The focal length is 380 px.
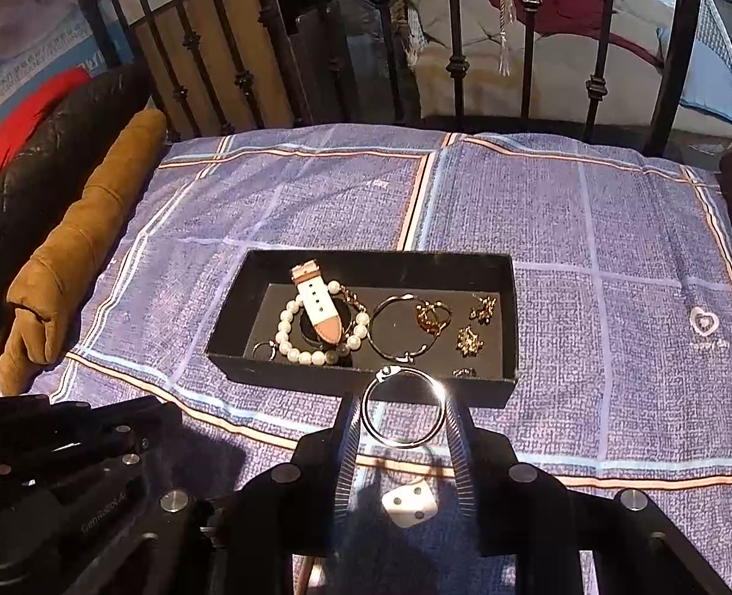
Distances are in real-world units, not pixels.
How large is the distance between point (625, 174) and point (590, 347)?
8.77 inches

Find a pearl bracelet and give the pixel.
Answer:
[282, 337]

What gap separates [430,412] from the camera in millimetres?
227

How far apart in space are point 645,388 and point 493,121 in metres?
0.96

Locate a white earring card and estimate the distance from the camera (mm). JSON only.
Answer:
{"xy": [410, 506], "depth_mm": 188}

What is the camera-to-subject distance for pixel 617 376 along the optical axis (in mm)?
207

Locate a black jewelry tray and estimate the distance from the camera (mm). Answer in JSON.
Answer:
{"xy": [500, 390], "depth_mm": 197}

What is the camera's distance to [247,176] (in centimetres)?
41.2

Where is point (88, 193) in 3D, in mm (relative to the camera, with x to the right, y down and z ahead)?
(-356, -131, 367)

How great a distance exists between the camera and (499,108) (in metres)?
0.91

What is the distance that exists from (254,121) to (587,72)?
898mm

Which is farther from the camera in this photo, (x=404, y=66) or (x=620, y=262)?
(x=404, y=66)

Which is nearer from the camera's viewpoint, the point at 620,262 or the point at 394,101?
the point at 620,262

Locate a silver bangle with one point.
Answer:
[402, 409]

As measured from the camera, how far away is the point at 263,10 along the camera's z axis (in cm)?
51.4

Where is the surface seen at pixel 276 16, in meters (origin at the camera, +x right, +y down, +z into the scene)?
(-0.178, -0.515, 0.536)

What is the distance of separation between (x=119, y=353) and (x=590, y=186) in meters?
0.48

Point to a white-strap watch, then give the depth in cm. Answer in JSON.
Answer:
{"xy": [320, 310], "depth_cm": 22.3}

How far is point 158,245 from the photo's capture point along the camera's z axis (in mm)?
373

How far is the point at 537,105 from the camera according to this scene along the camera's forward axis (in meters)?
0.86

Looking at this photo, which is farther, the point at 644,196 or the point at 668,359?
the point at 644,196

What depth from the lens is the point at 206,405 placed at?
249mm

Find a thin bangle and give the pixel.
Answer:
(396, 325)
